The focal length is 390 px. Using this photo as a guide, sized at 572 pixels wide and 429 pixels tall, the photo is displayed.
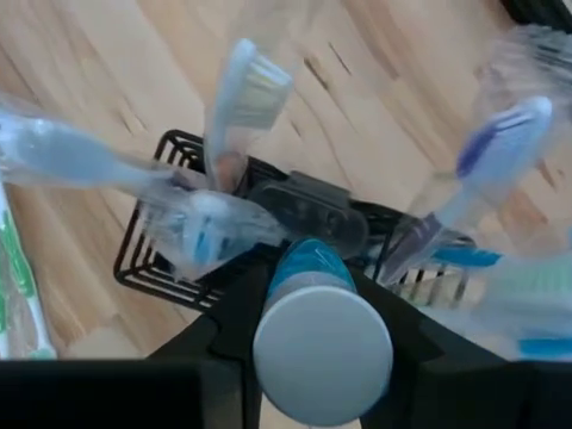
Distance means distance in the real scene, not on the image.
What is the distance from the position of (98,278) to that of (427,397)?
259 mm

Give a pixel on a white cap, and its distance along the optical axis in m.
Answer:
[323,355], 0.066 m

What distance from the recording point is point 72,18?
27.2cm

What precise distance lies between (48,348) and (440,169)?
303mm

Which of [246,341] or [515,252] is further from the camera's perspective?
[515,252]

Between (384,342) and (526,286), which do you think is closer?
(384,342)

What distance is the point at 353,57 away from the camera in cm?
28.7

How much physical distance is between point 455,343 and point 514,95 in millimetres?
69

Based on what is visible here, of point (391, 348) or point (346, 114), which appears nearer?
point (391, 348)

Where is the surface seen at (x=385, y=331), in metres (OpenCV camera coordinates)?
(0.017, 0.020, 0.066)

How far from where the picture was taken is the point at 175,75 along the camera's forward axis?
0.905 feet

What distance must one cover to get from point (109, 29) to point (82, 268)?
0.569 ft

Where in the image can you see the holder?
(161, 253)

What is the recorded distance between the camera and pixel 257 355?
0.213ft

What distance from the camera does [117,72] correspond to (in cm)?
27.3

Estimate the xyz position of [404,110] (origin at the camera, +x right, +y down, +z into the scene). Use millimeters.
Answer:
(86, -76, 288)

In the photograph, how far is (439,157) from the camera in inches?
11.33

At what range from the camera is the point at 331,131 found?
0.28 metres

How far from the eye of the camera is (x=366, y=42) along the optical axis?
28.8 centimetres
